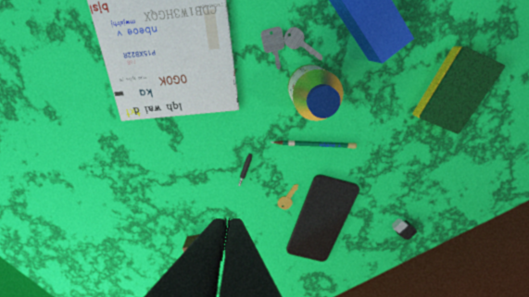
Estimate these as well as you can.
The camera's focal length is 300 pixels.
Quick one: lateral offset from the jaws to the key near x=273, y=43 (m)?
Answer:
0.038 m right.
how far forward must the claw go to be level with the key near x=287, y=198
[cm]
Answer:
29.1 cm.
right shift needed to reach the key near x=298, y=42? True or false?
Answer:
True.
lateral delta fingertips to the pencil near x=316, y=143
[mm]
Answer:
98 mm right.
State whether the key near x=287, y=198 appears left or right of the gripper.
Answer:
Right.
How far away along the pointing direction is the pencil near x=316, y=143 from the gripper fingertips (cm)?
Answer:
28.3 cm.
